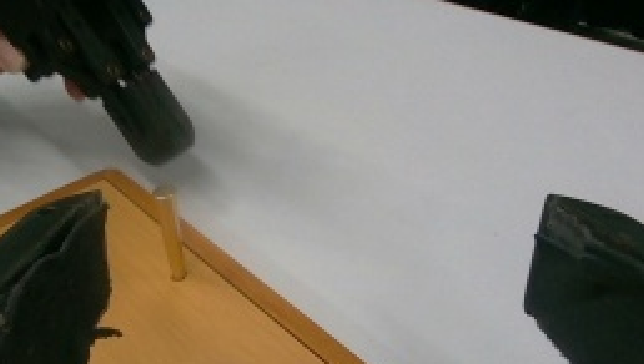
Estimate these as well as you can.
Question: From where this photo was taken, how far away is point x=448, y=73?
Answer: roughly 404 mm

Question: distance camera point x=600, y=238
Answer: roughly 81 mm

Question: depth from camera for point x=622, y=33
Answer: roughly 1898 mm

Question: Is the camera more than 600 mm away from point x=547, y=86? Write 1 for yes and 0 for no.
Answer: 0

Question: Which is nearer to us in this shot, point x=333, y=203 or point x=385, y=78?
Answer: point x=333, y=203

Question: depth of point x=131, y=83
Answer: roughly 235 mm

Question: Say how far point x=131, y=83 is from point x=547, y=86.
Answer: roughly 283 mm

